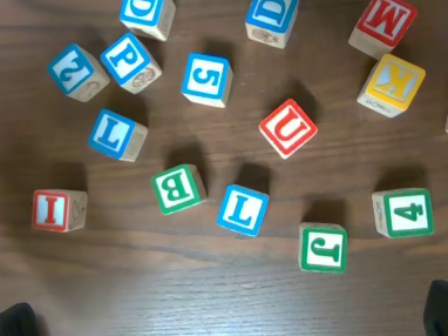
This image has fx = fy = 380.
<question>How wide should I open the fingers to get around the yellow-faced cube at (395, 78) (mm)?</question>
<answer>32 mm</answer>
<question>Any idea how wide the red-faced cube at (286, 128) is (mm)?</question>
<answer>32 mm</answer>
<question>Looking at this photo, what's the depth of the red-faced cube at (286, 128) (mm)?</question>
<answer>266 mm</answer>
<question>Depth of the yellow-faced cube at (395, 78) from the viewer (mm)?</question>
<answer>256 mm</answer>
